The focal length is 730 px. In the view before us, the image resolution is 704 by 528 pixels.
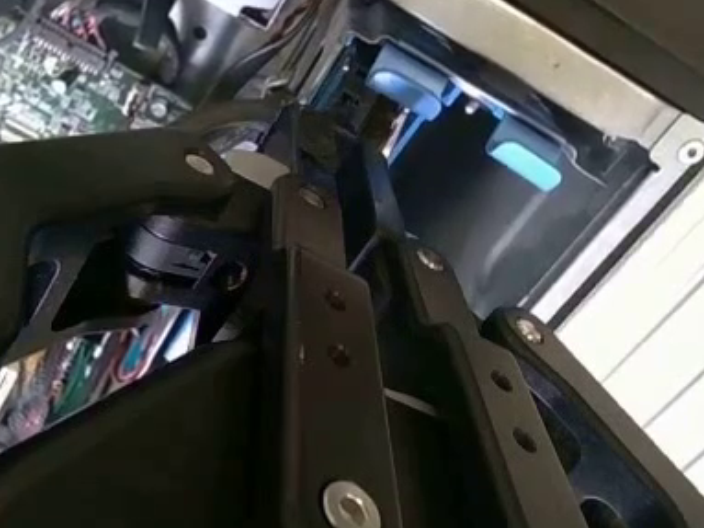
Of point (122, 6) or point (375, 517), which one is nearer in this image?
point (375, 517)

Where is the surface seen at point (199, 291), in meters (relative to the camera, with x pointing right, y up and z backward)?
(-0.023, -0.004, -0.108)

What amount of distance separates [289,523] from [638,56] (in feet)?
0.37

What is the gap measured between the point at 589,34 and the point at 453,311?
0.197 ft

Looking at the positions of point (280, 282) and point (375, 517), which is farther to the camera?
point (280, 282)

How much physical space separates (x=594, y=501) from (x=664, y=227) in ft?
0.90

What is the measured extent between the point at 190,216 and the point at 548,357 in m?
0.06

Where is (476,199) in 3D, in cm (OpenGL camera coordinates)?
(3.6, 1.9, -21.3)

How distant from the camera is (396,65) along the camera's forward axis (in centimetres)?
15.0

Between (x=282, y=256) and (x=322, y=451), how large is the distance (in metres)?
0.03

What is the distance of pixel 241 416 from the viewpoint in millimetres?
80

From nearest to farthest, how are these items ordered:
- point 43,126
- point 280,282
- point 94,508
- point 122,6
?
point 94,508
point 280,282
point 122,6
point 43,126

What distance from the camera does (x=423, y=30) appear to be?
0.15 metres

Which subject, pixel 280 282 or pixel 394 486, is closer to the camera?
pixel 394 486

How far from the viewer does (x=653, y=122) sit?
0.471ft

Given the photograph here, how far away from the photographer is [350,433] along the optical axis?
0.245 ft

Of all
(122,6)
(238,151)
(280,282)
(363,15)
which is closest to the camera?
(280,282)

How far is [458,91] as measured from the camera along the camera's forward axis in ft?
0.53

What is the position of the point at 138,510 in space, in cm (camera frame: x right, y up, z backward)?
(-1.9, -2.1, -6.4)

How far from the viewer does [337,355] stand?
0.09 metres

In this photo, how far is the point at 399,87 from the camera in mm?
149

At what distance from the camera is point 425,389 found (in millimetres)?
100
